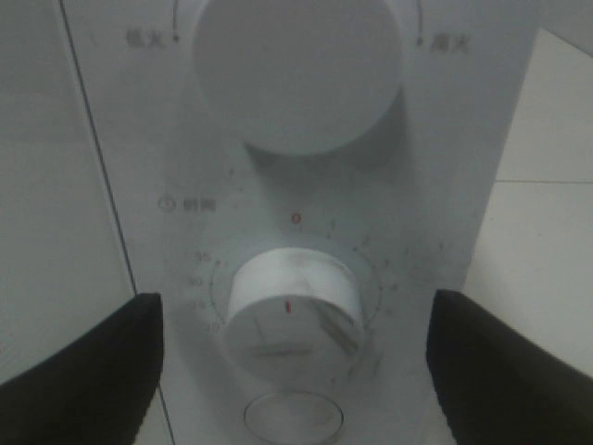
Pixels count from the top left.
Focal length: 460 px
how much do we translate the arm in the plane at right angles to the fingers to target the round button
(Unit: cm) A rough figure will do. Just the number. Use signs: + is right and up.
(0, -6)
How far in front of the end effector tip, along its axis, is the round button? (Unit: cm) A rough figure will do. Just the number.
3
